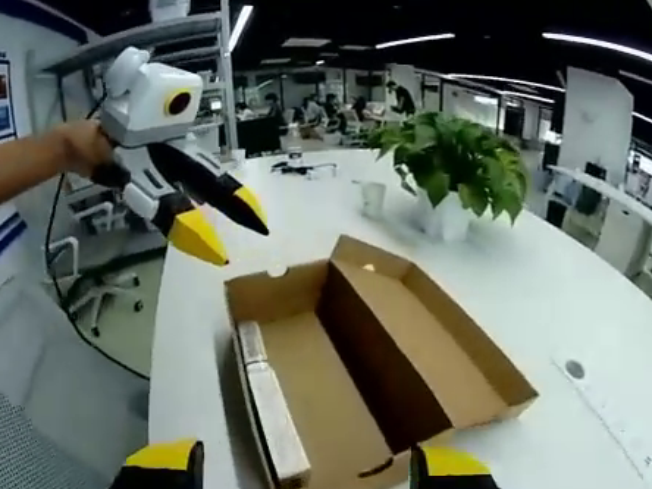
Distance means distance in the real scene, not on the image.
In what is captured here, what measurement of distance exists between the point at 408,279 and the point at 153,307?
1.721 metres

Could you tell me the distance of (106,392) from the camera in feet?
0.888

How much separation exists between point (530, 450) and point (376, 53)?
23.497 ft

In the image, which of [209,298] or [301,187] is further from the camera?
[301,187]

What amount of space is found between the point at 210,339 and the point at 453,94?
22.953 feet

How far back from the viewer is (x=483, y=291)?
20.80 inches

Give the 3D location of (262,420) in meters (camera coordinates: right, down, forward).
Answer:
(-0.055, 0.151, 0.234)

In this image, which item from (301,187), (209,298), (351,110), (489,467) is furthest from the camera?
(351,110)

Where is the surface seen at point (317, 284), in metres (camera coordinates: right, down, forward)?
(-0.011, 0.057, 0.444)

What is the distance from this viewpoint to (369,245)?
46.3cm

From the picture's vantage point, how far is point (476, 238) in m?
0.735

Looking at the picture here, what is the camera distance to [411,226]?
2.546 feet

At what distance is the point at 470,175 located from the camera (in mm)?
594

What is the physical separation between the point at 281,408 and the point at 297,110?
672.8 centimetres

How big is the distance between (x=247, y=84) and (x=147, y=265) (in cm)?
523.3

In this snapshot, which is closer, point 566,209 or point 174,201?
point 174,201

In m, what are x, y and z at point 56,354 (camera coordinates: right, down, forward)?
(-0.289, 0.103, 0.224)

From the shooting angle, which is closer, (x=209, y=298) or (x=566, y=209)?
(x=209, y=298)

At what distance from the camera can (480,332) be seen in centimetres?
36.2

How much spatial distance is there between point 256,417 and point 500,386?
29.0 centimetres

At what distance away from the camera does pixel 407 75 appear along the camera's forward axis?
231.01 inches

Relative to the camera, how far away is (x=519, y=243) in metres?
0.734

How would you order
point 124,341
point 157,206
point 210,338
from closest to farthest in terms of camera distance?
point 157,206
point 210,338
point 124,341
